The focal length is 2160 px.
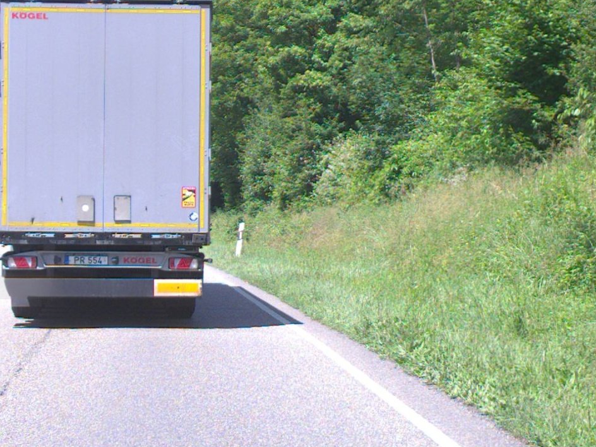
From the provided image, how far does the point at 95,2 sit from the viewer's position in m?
24.9

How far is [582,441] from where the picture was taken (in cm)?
1284

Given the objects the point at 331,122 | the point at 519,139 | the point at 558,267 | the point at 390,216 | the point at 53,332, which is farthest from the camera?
the point at 331,122

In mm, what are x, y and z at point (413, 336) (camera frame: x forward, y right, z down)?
(22034, 1174, 1143)

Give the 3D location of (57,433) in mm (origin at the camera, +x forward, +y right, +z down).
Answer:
(13884, -1551, 1342)

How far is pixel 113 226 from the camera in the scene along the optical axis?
82.5ft

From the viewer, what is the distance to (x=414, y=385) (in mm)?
17735

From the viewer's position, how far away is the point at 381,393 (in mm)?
16892

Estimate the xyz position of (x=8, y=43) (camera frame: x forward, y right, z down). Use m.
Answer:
(24.71, -3.32, -2.05)

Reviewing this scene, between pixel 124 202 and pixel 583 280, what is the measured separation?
5.36 metres

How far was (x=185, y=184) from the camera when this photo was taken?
2501 cm

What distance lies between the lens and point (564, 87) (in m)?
39.4

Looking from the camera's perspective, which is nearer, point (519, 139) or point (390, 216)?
point (519, 139)

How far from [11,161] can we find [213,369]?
239 inches

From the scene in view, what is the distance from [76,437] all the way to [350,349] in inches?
346

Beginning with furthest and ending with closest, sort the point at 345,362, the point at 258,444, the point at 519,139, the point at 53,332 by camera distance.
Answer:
the point at 519,139
the point at 53,332
the point at 345,362
the point at 258,444

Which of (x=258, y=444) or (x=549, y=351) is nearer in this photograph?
(x=258, y=444)

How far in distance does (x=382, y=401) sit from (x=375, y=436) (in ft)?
8.53

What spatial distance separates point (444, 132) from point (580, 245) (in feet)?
102

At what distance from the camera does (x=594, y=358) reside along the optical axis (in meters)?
19.4

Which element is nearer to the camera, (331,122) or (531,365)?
(531,365)

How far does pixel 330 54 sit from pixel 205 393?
209 feet

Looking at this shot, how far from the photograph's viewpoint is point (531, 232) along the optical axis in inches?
1181
